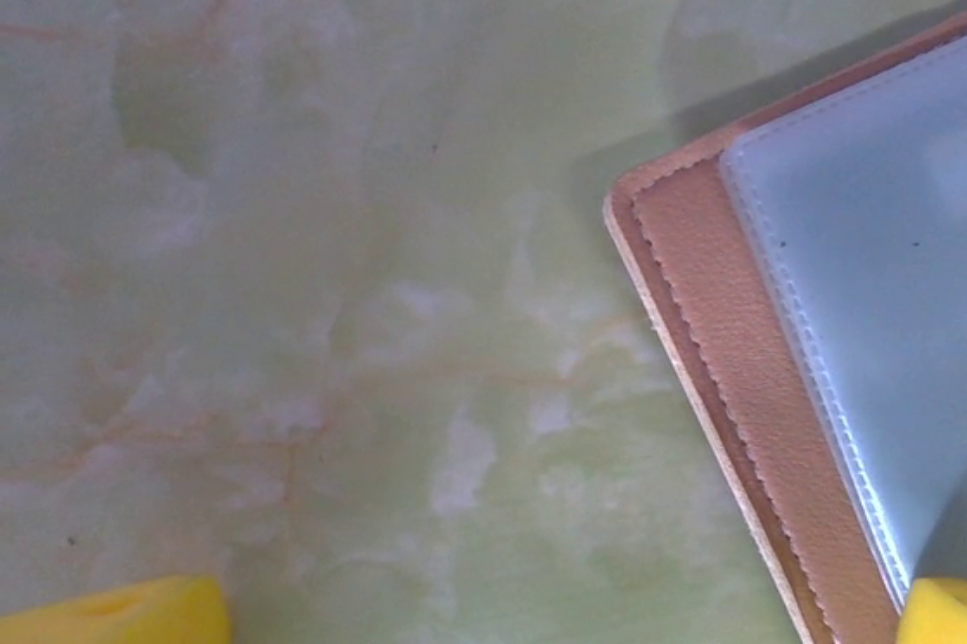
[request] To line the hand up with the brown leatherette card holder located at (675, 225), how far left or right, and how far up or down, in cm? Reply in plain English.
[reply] Translate 1.6 cm right and 4.2 cm up.
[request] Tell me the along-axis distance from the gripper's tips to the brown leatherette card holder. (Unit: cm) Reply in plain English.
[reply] Still 2.5 cm.
